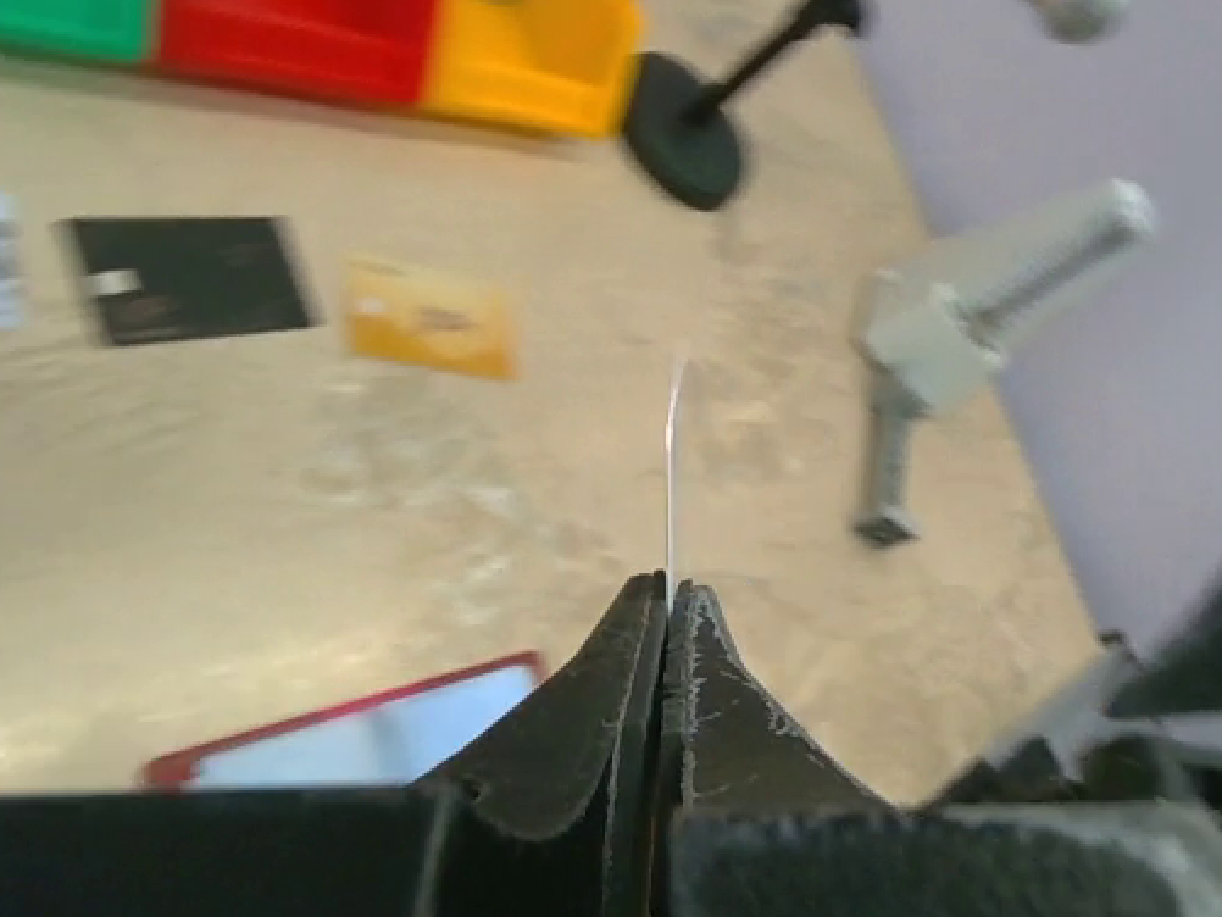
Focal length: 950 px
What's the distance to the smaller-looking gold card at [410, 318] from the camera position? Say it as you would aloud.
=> forty-four centimetres
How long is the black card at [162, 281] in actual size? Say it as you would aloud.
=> eight centimetres
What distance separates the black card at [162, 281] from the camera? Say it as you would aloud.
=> thirty-seven centimetres
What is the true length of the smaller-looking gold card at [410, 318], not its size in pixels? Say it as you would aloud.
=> eight centimetres
